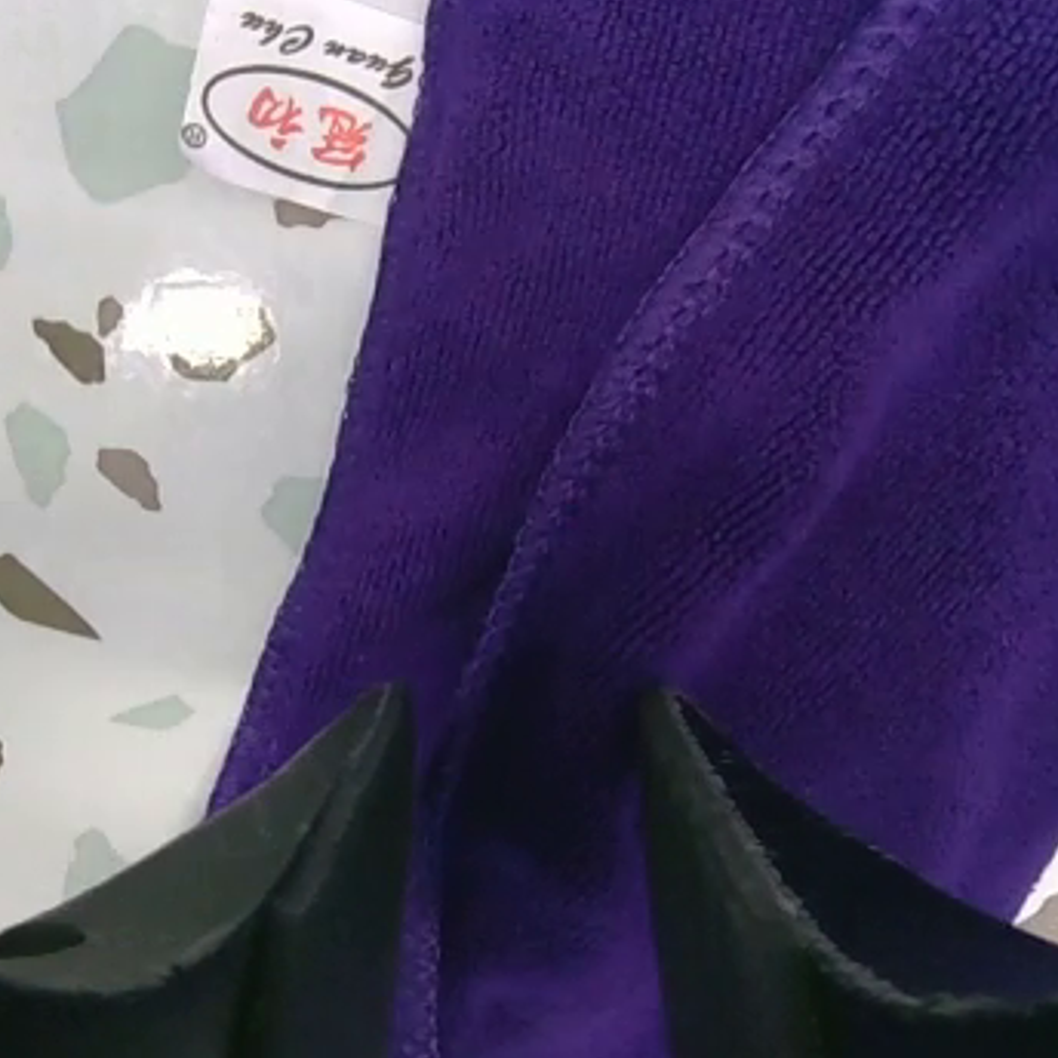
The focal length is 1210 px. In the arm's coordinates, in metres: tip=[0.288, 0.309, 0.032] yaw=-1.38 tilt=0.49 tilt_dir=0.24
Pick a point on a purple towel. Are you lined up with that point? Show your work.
Purple towel: pixel (856, 385)
Where the gripper would land: (523, 717)
Offset right in the image ≈ 0.036 m
Offset up in the image ≈ 0.042 m
Image right, in the arm's axes = (cos(yaw), sin(yaw)) = (cos(-1.38), sin(-1.38)) = (0.190, -0.982)
Image up, in the arm's axes = (-sin(yaw), cos(yaw)) = (0.982, 0.190)
Move = offset right × image right + offset up × image up = 0.036 × (0.190, -0.982) + 0.042 × (0.982, 0.190) = (0.048, -0.027) m
New position = tip + move = (0.288, 0.309) + (0.048, -0.027) = (0.336, 0.282) m
Distance to move = √(0.048² + (-0.027)²) = 0.055 m
Lined up (within 0.02 m)? 0.055 ≥ 0.02, so no
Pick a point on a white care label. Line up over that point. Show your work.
White care label: pixel (309, 78)
Where the gripper would land: (523, 717)
Offset right in the image ≈ -0.026 m
Offset up in the image ≈ 0.073 m
Image right, in the arm's axes = (cos(yaw), sin(yaw)) = (cos(-1.38), sin(-1.38)) = (0.190, -0.982)
Image up, in the arm's axes = (-sin(yaw), cos(yaw)) = (0.982, 0.190)
Move = offset right × image right + offset up × image up = -0.026 × (0.190, -0.982) + 0.073 × (0.982, 0.190) = (0.067, 0.039) m
New position = tip + move = (0.288, 0.309) + (0.067, 0.039) = (0.355, 0.348) m
Distance to move = √(0.067² + 0.039²) = 0.078 m
Lined up before moving (within 0.02 m)? 0.078 ≥ 0.02, so no
